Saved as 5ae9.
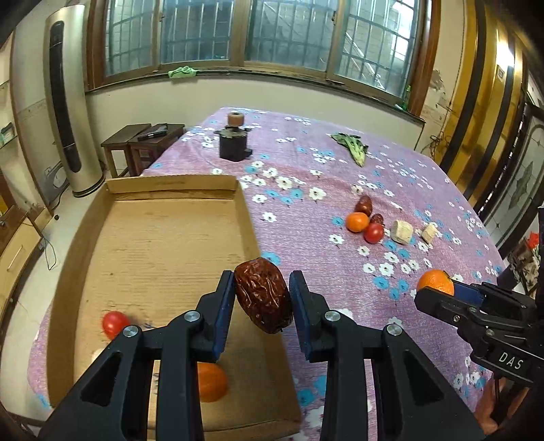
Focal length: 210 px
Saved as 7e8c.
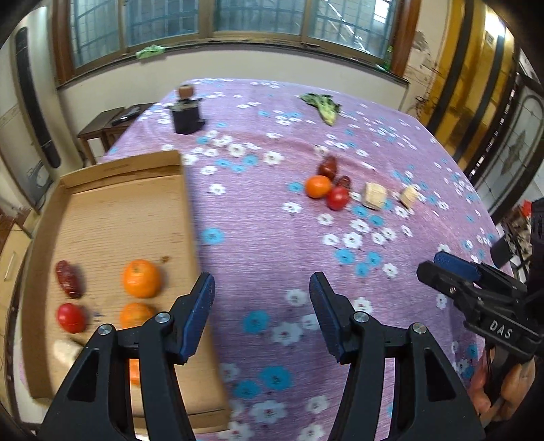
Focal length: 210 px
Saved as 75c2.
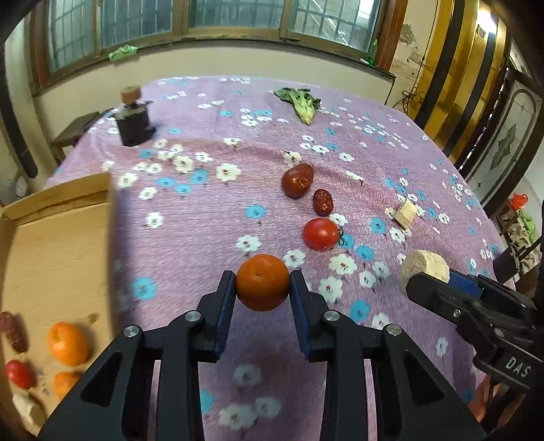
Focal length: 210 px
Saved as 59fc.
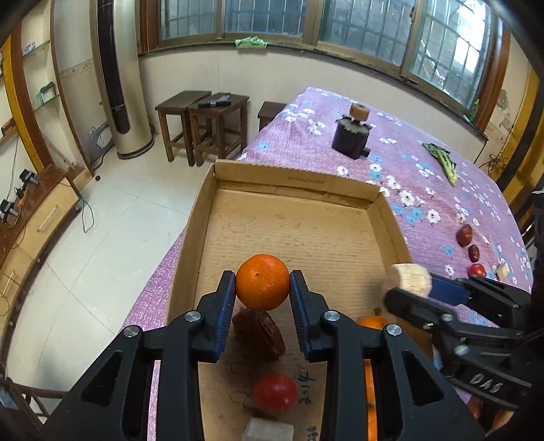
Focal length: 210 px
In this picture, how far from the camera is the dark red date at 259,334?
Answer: 4.9 in
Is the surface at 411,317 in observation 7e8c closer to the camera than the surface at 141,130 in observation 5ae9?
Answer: yes
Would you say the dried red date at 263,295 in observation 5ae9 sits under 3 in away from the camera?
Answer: no
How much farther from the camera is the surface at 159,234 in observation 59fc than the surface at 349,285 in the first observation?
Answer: 33.8 in
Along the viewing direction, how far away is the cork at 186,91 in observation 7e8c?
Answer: 12.0 in
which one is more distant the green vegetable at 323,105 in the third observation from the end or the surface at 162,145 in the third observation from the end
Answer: the green vegetable at 323,105 in the third observation from the end
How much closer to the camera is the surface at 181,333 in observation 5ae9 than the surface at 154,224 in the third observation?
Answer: 4.9 in
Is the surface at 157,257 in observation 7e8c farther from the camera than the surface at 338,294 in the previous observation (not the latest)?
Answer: yes
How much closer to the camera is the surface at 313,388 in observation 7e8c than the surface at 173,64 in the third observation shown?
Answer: 30.2 in
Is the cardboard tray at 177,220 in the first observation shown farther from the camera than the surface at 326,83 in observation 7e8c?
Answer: no
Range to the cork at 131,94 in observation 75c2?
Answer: 8.8 in
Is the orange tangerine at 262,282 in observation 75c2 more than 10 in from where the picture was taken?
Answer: no
